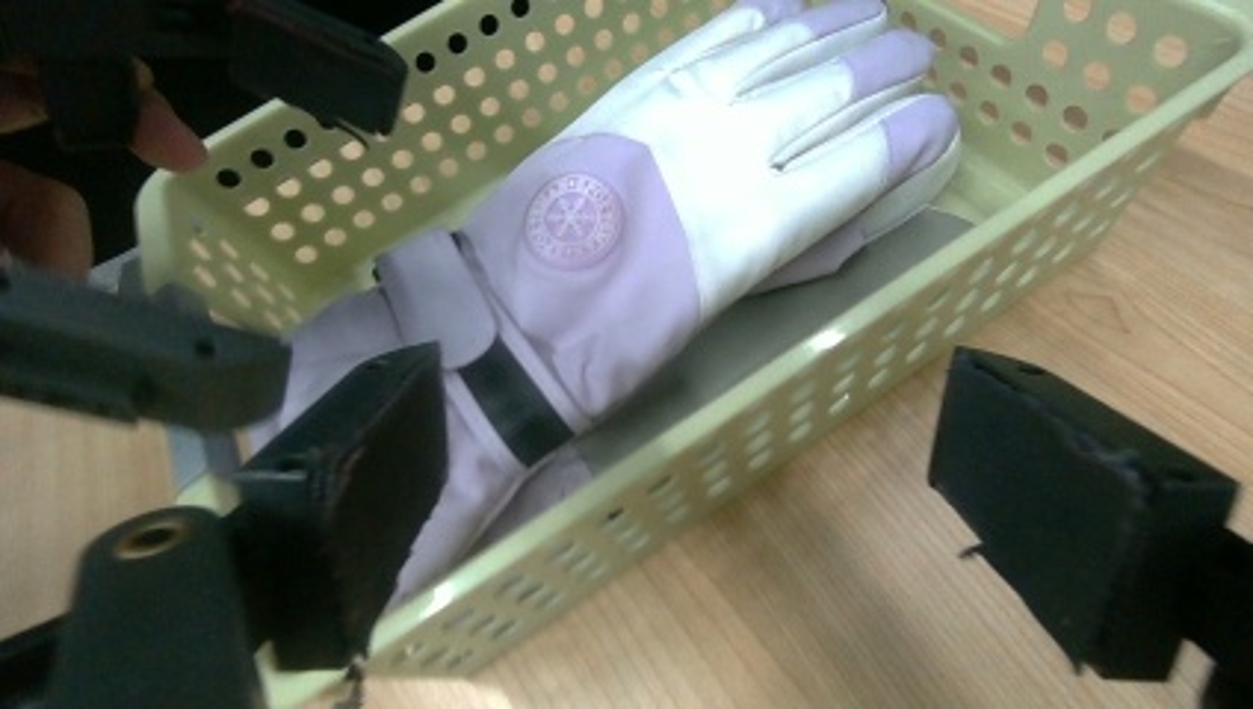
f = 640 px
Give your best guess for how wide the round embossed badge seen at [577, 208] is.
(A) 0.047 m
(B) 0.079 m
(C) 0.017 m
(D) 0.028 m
(D)
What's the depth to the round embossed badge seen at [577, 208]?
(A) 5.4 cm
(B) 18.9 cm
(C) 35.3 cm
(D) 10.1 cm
(B)
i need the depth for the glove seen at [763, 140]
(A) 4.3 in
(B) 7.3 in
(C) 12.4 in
(B)
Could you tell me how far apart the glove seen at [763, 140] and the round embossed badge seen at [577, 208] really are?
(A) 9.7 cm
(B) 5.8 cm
(B)
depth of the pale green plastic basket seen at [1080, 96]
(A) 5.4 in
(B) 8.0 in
(B)
